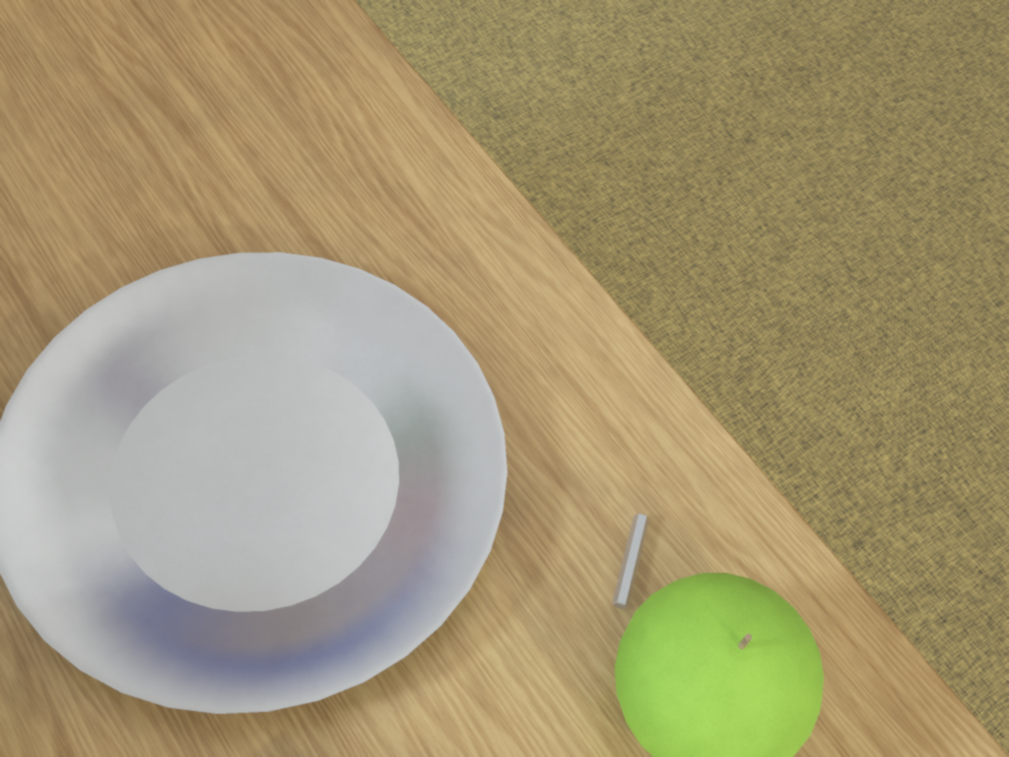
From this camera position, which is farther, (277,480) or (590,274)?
(590,274)

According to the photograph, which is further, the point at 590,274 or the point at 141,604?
the point at 590,274

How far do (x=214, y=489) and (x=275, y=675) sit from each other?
9.3cm

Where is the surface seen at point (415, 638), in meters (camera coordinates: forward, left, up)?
(0.485, 0.036, -0.104)

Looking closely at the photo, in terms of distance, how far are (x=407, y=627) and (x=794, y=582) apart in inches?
6.79

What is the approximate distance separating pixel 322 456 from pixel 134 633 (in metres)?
0.110

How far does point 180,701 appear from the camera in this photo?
46.5 cm

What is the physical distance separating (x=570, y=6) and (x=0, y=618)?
1288 mm

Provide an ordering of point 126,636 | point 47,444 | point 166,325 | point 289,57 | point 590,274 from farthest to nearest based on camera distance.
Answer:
point 289,57 → point 590,274 → point 166,325 → point 47,444 → point 126,636

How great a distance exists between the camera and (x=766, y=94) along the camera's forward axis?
155.3cm

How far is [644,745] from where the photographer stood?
1.506 ft

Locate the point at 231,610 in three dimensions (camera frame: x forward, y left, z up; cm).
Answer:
(50.2, 11.3, -9.6)

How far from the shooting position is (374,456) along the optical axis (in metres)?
0.543

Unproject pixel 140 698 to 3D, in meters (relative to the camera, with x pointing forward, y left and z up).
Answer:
(0.464, 0.139, -0.122)

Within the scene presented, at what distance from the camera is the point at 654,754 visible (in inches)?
18.01

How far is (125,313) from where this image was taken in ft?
1.820

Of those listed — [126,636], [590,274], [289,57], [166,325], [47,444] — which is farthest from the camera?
[289,57]

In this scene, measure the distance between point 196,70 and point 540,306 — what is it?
0.765ft

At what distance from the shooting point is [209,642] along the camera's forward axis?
1.603 feet

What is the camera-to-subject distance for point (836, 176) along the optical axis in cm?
149.1

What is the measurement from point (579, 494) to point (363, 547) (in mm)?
100

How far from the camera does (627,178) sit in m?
1.462

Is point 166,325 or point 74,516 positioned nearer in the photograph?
point 74,516
